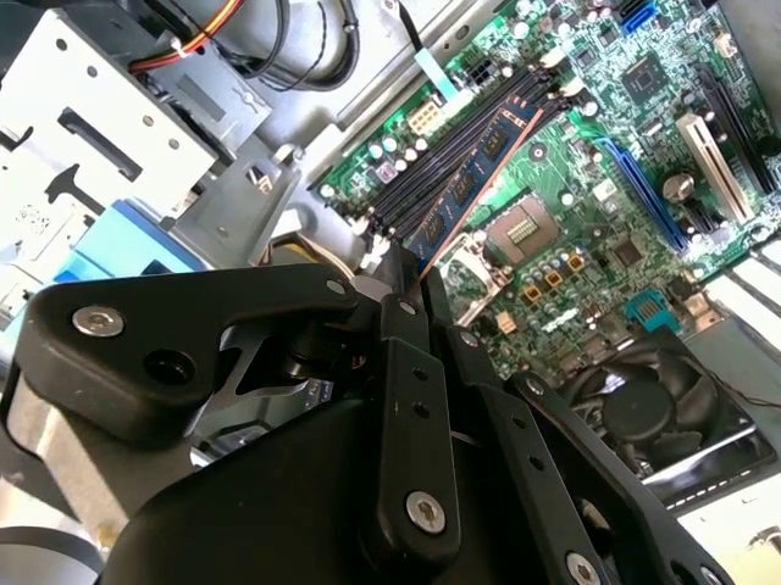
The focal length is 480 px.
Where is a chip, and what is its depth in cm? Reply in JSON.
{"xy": [643, 79], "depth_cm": 28.6}
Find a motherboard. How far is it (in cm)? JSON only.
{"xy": [641, 188], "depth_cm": 31.2}
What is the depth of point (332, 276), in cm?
11.6
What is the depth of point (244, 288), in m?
0.09
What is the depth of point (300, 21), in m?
0.28
